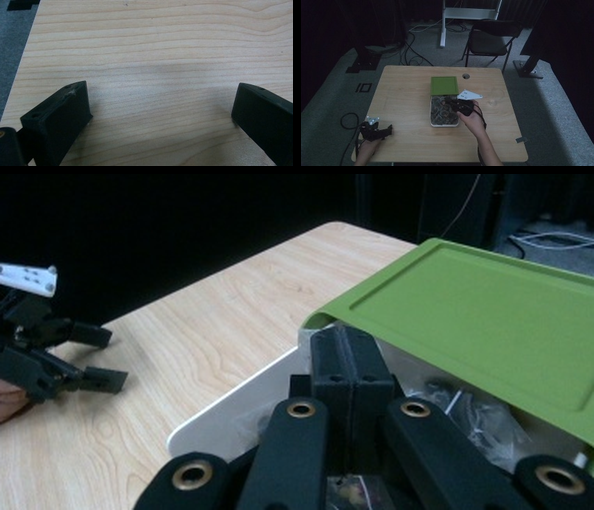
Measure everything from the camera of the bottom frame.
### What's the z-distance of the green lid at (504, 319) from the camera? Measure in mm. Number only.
177

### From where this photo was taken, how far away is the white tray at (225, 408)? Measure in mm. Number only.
177

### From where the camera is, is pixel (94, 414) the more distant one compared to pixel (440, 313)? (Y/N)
Y

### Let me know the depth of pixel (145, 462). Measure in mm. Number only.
285

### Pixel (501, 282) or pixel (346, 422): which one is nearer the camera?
pixel (346, 422)

